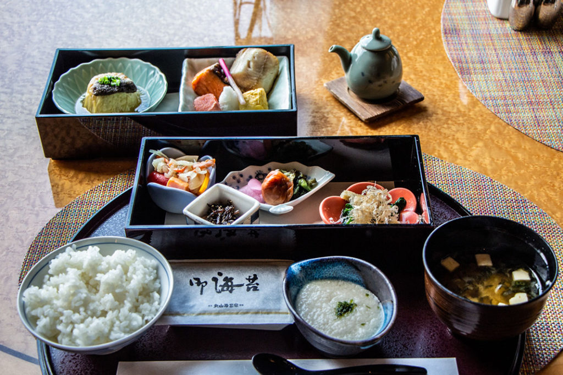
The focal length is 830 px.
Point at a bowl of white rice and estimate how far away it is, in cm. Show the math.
Position in the image: (95, 294)
Edges: (20, 314), (171, 275)
Size in the image = sqrt((171 - 20)**2 + (314 - 275)**2) = 156 px
Physical size ~ 11.0 cm
Distance = focal length * physical size / size in the image = 830 * 11.0 / 156 = 58.5 cm
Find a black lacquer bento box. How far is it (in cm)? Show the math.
Position in the image: (305, 214)
Edges: (127, 214), (426, 187)
Size in the image = sqrt((426 - 127)**2 + (214 - 187)**2) = 300 px
Physical size ~ 24.9 cm
Distance = focal length * physical size / size in the image = 830 * 24.9 / 300 = 68.9 cm
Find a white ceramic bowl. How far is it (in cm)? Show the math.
Position in the image: (104, 251)
Edges: (17, 309), (170, 268)
Size in the image = sqrt((170 - 17)**2 + (309 - 268)**2) = 158 px
Physical size ~ 11.5 cm
Distance = focal length * physical size / size in the image = 830 * 11.5 / 158 = 60.4 cm
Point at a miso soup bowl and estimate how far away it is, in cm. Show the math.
Position in the image: (497, 248)
Edges: (479, 216), (494, 338)
Size in the image = sqrt((494 - 479)**2 + (338 - 216)**2) = 123 px
Physical size ~ 8.5 cm
Distance = focal length * physical size / size in the image = 830 * 8.5 / 123 = 57.4 cm
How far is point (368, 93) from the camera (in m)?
0.875
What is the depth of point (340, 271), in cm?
59.5
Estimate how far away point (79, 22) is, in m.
1.088
